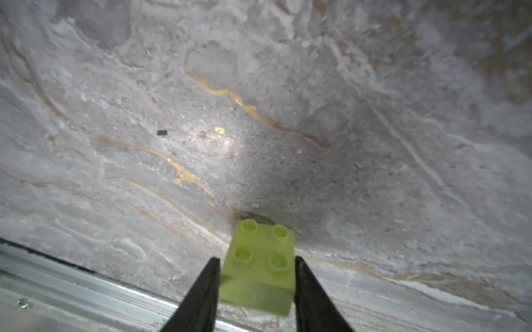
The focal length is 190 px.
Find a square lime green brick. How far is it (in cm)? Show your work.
Position in the image: (257, 284)
Endpoints: (225, 257), (294, 273)
Size in the image = sqrt((294 - 225)**2 + (273 - 257)**2) = 71 px
Real size ~ 3.1 cm
Depth = focal length * real size / size in the image = 190 * 3.1 / 71 = 8.3 cm
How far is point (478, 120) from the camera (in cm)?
6.9
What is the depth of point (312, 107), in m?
0.076
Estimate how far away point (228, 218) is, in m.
0.106
